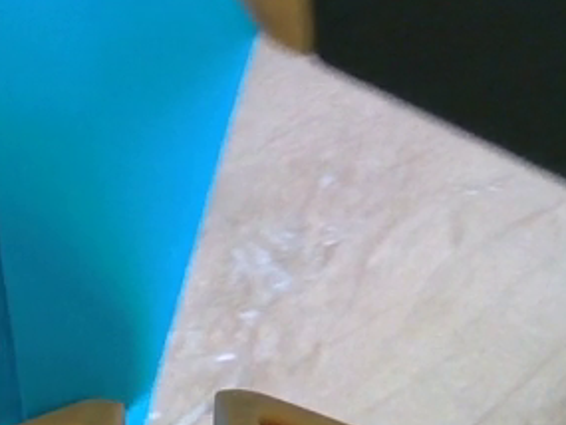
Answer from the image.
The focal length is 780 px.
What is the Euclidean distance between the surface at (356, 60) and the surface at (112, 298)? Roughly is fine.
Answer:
50 millimetres.
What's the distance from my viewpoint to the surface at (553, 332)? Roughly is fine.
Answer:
224 millimetres.
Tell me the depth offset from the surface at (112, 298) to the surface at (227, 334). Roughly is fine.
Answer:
32 millimetres.
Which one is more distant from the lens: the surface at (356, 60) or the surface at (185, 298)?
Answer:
The surface at (185, 298).
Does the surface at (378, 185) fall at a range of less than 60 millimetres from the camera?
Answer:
No.
